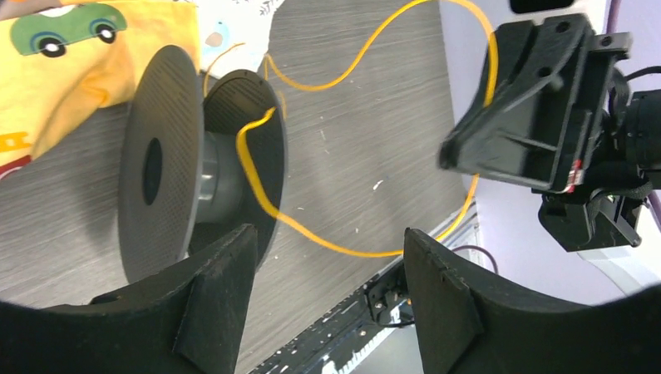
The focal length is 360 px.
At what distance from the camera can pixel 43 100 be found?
29.3cm

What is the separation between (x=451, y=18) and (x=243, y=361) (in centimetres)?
72.8

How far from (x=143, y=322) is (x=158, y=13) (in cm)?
36.8

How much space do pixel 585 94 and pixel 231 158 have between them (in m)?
0.250

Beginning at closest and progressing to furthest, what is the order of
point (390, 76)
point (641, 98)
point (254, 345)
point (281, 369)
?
point (641, 98), point (254, 345), point (281, 369), point (390, 76)

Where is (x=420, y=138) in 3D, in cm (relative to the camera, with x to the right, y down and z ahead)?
(17.7, -9.6, 70.6)

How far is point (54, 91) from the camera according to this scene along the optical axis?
298 mm

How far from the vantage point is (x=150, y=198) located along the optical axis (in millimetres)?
278

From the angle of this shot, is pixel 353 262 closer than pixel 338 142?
No

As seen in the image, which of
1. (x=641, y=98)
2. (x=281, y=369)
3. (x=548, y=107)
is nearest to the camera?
(x=548, y=107)

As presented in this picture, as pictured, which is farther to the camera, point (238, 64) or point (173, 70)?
point (238, 64)

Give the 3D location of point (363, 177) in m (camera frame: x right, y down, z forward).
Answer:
(0.056, -0.016, 0.603)

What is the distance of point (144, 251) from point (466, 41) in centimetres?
71.3

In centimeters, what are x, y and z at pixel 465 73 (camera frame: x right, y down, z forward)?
(28.5, -24.0, 75.3)

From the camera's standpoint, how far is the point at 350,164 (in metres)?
0.581

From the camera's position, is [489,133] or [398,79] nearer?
[489,133]

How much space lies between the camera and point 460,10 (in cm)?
71.7

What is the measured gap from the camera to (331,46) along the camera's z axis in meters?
0.538

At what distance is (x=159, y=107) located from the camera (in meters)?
0.269

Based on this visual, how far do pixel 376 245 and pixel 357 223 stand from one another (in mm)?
65

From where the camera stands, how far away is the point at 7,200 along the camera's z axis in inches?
12.07

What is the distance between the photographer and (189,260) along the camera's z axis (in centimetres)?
10.1

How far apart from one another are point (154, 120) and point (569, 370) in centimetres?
29.3
